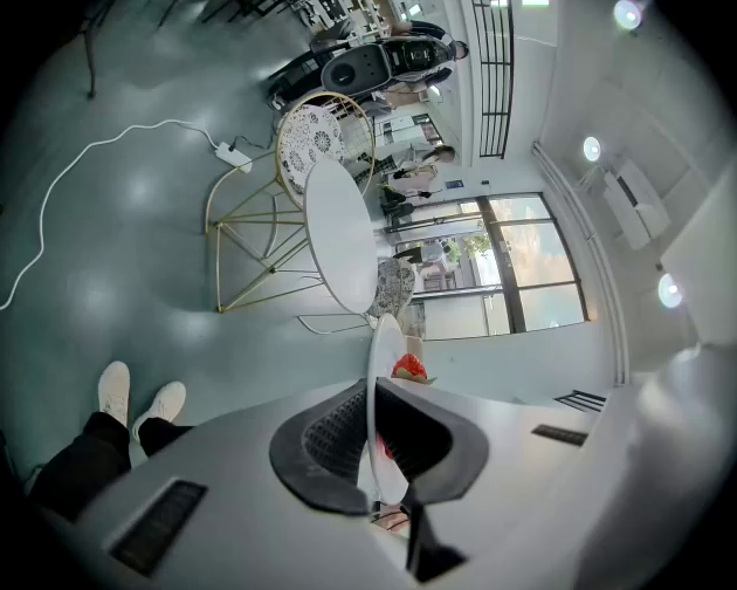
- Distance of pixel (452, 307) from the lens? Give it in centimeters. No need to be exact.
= 347
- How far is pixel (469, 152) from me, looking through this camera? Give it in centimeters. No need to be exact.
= 337
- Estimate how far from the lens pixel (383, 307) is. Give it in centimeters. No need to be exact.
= 99
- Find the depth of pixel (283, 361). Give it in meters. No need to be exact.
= 0.98
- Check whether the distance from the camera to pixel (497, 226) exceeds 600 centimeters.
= Nope
